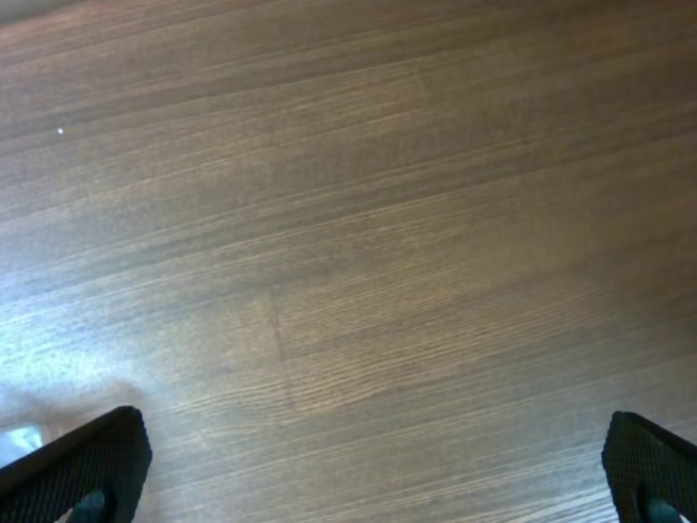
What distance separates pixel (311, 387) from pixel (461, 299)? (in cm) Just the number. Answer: 13.6
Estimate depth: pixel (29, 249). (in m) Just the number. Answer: 0.393
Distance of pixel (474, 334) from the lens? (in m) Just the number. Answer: 0.366
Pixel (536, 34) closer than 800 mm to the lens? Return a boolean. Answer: True
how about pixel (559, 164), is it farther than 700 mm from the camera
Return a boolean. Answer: False
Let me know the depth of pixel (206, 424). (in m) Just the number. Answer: 0.370
